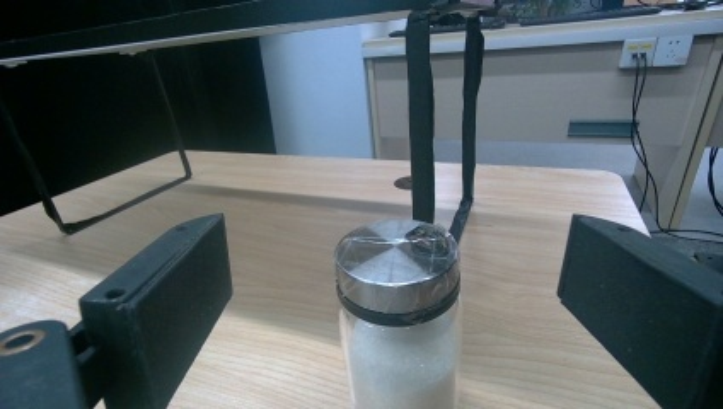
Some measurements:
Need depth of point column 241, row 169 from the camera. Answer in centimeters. 79.8 cm
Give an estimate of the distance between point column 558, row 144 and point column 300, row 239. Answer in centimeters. 163.0 cm
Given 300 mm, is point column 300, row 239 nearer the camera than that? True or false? false
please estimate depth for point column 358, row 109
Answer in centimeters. 192.8 cm
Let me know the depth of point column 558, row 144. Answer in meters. 1.736 m
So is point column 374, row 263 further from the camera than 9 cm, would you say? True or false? true
